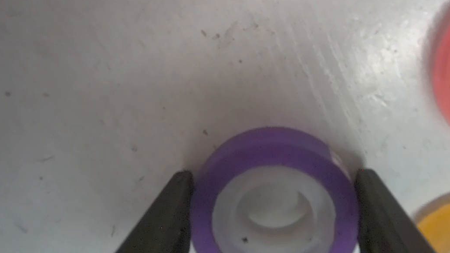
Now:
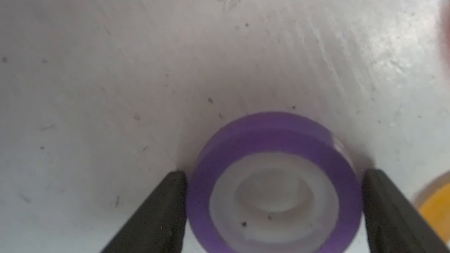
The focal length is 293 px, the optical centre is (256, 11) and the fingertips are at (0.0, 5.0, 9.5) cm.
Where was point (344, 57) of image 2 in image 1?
[332, 91]
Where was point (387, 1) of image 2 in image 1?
[371, 39]
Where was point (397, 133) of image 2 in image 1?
[383, 162]
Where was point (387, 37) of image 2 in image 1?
[372, 72]
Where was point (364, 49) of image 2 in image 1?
[351, 84]
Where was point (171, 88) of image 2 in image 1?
[168, 120]
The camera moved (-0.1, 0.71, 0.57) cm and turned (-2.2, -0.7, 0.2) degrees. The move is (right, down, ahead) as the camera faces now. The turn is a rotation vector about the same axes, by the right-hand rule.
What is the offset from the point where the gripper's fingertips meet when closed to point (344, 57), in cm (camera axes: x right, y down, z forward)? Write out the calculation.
Match in image 1: (332, 91)
Lens distortion: small, but non-square pixels can throw off triangulation
Depth ≈ 8.4 cm
Right of the camera = (x - centre x) × depth / focal length = (344 - 256) × 8.4 / 293 = 2.5 cm
Down from the camera = (y - centre y) × depth / focal length = (57 - 11) × 8.4 / 293 = 1.3 cm
Offset = (right, down, depth) - fingertips = (2.5, 1.3, 8.4) - (0.0, 5.0, 9.5) = (2.5, -3.7, -1.1) cm
Would closing now pinch that exact spot? no
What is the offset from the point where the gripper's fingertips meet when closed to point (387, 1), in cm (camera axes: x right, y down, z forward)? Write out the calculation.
Match in image 1: (371, 39)
Lens distortion: small, but non-square pixels can throw off triangulation
Depth ≈ 8.0 cm
Right of the camera = (x - centre x) × depth / focal length = (387 - 256) × 8.0 / 293 = 3.6 cm
Down from the camera = (y - centre y) × depth / focal length = (1 - 11) × 8.0 / 293 = -0.3 cm
Offset = (right, down, depth) - fingertips = (3.6, -0.3, 8.0) - (0.0, 5.0, 9.5) = (3.6, -5.3, -1.5) cm
Would closing now pinch that exact spot? no
